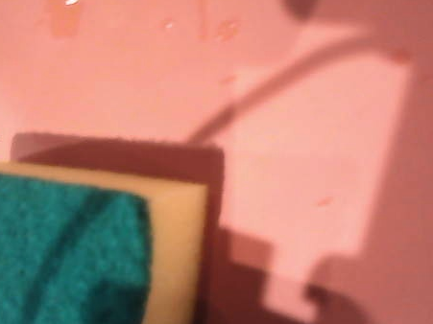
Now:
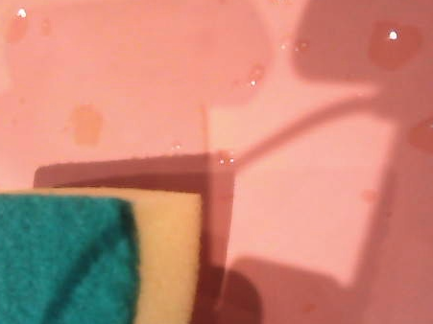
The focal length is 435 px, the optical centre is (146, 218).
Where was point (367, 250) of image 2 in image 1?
[403, 130]
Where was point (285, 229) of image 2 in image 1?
[302, 115]
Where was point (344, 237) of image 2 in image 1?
[374, 116]
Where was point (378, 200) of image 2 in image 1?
[419, 66]
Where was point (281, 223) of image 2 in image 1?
[298, 108]
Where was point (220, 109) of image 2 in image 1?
out of view
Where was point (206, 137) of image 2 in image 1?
[207, 12]
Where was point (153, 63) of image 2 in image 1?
out of view
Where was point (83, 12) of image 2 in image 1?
out of view
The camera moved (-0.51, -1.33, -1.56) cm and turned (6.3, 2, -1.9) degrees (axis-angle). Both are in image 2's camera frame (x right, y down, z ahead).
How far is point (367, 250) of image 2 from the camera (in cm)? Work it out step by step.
Same point in image 1: (403, 130)
Lens distortion: small
With the camera's turn undone = (403, 130) rotated by (-6.3, -2, 1.9) degrees = (381, 188)
Shift in y = 188 - 250 = -62 px
Pixels from centre = 188 - 218 = -30 px
Depth = (focal length × move down - pixels from centre × move ahead) / shift = (435 × (-1.33) - (-30) × (-1.56)) / (-62) = (-578.55 - 46.8) / (-62) = -625.35 / (-62) = 10.1 cm
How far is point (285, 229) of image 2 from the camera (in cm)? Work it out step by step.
Same point in image 1: (302, 115)
Lens distortion: small
With the camera's turn undone = (302, 115) rotated by (-6.3, -2, 1.9) degrees = (285, 170)
Shift in y = 170 - 229 = -59 px
Pixels from centre = 170 - 218 = -48 px
Depth = (focal length × move down - pixels from centre × move ahead) / shift = (435 × (-1.33) - (-48) × (-1.56)) / (-59) = (-578.55 - 74.88) / (-59) = -653.43 / (-59) = 11.1 cm
